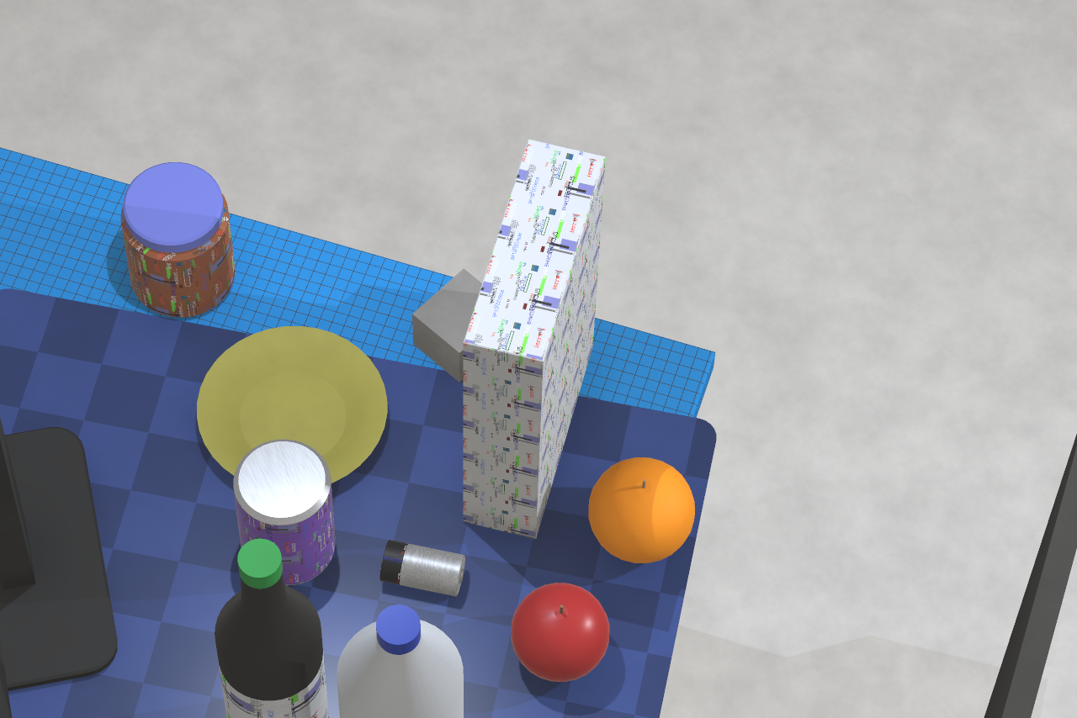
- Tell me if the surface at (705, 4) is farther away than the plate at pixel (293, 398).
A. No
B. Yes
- B.
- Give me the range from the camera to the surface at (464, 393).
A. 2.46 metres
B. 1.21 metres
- A.
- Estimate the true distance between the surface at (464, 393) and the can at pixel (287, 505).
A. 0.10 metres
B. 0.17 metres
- B.
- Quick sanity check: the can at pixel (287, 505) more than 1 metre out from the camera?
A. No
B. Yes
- B.
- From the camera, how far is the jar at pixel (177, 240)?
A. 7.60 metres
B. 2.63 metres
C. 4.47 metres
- B.
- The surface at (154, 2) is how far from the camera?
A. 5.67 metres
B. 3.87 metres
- B.
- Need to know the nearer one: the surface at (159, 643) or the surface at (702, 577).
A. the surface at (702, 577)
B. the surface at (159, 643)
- B.
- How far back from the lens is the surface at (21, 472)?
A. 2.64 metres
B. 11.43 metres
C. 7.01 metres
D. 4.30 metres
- A.
